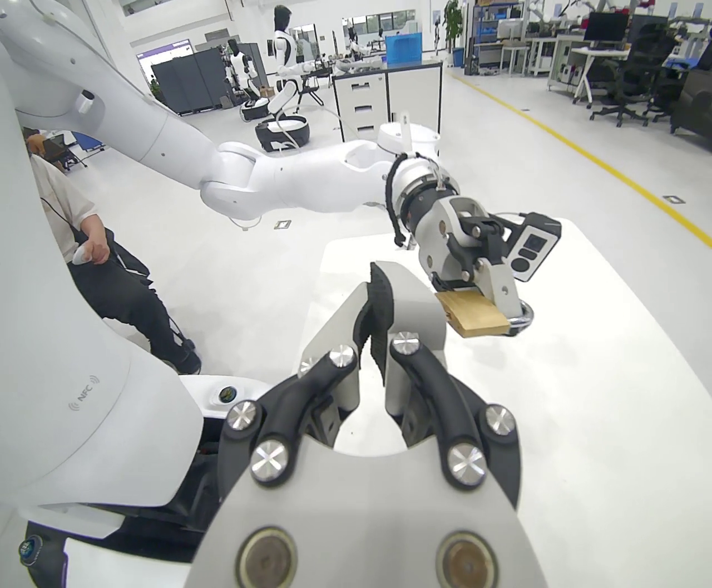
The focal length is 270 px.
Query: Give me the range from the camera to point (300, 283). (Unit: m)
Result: 1.619 metres.
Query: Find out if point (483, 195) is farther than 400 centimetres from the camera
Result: No.
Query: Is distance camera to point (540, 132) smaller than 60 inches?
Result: No.
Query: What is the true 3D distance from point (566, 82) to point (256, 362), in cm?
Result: 625.1 centimetres.
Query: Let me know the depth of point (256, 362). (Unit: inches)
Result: 49.4 inches.
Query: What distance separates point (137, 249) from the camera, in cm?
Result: 237.8 centimetres.
